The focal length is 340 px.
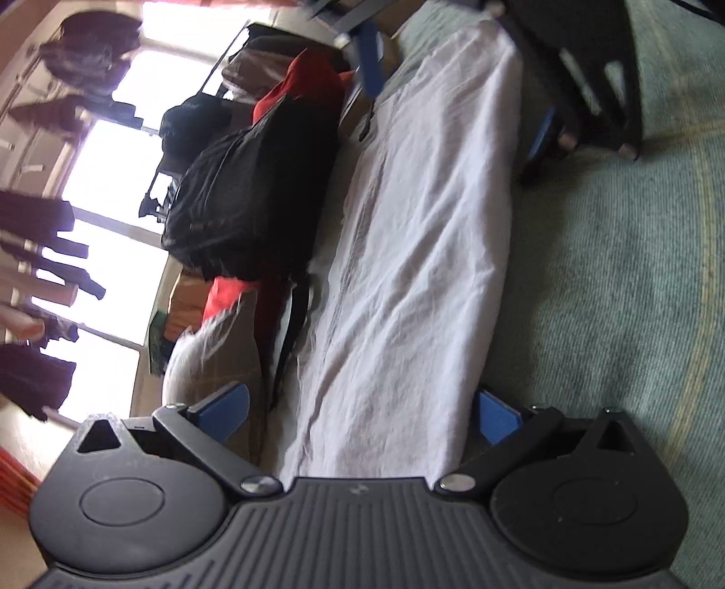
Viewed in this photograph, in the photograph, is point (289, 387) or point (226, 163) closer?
point (289, 387)

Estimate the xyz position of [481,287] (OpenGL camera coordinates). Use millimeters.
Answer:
(57, 8, -150)

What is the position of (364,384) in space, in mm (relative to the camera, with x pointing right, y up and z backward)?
(4, -51, -218)

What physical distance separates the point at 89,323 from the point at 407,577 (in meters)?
2.703

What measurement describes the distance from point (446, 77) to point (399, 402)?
0.839 ft

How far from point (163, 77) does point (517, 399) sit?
10.269 ft

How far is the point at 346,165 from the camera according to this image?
48.9 centimetres

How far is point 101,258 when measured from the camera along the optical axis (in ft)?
6.357

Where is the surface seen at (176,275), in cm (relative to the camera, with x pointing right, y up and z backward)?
(-128.3, 21.4, -211.7)

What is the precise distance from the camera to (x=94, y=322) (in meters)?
1.905

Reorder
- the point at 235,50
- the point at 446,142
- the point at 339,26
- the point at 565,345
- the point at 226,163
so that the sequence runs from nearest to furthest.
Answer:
1. the point at 565,345
2. the point at 339,26
3. the point at 446,142
4. the point at 226,163
5. the point at 235,50

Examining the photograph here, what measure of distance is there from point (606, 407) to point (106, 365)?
2.725 metres

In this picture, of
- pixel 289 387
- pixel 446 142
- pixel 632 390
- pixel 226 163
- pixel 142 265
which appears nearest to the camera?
pixel 632 390

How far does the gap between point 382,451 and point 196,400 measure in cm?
48.3

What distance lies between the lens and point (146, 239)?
6.808ft

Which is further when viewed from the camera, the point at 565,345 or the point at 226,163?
the point at 226,163

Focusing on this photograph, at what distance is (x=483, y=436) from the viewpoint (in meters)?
0.128

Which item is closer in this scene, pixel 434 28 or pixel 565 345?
pixel 565 345

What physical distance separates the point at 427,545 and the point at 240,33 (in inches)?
95.91

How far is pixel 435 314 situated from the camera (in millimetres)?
177

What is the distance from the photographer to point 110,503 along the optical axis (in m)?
0.042

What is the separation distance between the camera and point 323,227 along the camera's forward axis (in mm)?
503

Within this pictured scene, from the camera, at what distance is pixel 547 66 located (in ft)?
0.277
